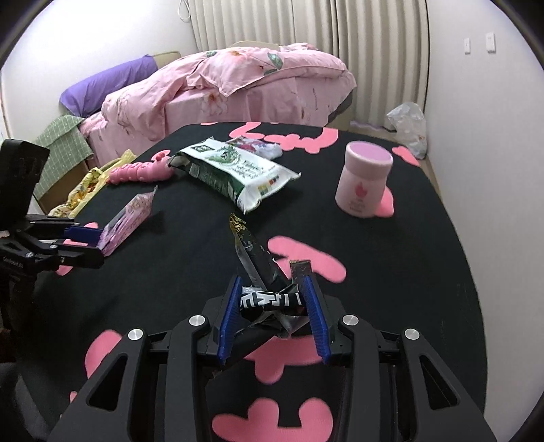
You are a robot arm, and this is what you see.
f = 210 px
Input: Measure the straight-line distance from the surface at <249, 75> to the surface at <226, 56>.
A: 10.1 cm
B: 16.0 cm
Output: A: 10.1 cm
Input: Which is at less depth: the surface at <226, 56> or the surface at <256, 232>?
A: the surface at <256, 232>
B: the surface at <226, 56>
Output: A: the surface at <256, 232>
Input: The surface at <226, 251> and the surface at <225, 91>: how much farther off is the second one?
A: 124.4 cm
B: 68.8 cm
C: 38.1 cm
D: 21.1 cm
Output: D: 21.1 cm
